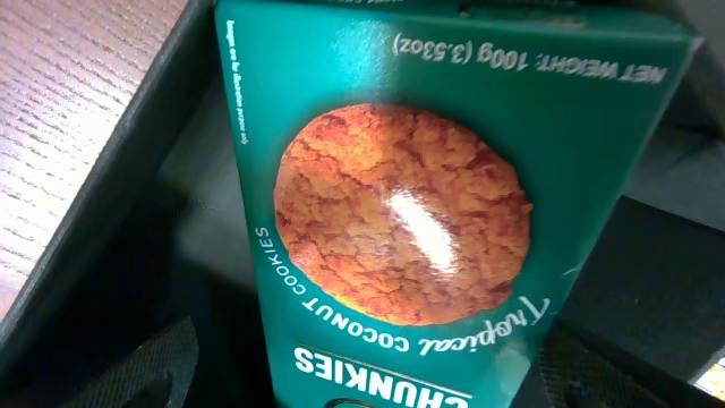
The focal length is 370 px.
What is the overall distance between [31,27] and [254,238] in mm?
109

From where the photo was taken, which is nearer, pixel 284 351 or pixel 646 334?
pixel 284 351

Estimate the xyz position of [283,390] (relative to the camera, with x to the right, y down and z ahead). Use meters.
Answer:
(-0.030, 0.068, 0.133)

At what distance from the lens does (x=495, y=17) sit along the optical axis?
63mm

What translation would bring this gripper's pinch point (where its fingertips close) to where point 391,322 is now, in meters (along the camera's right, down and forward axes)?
(0.008, -0.002, 0.002)

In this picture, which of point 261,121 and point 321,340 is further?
point 321,340

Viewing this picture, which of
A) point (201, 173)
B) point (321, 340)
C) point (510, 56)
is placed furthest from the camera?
point (201, 173)

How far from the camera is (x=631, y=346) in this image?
0.155 meters

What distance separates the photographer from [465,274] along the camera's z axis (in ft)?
0.276

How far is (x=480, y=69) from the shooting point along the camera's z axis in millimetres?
63

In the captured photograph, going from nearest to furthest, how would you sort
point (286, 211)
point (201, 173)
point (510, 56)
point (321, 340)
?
point (510, 56) → point (286, 211) → point (321, 340) → point (201, 173)

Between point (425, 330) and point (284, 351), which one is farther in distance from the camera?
point (284, 351)

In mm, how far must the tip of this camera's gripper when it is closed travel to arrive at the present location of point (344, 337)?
13

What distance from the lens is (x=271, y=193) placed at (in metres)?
0.088

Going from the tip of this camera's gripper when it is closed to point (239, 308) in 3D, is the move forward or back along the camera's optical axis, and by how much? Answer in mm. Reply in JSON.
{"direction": "forward", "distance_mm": 75}

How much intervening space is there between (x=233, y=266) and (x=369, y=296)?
9.2 cm

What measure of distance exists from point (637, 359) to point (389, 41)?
0.246 feet

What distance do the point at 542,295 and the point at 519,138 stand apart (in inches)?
1.49

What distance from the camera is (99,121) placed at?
0.135 m

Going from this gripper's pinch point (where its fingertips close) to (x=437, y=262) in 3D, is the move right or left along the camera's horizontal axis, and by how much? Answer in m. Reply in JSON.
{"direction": "right", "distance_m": 0.017}

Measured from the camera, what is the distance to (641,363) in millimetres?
67

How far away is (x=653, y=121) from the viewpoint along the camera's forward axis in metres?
0.061

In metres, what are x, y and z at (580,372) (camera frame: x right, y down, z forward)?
(0.046, 0.036, 0.078)

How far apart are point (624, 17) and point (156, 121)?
0.389ft

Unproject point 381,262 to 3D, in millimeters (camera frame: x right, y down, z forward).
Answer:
(4, 14, 88)

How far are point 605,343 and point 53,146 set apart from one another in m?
0.182

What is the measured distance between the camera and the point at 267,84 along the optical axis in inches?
2.93
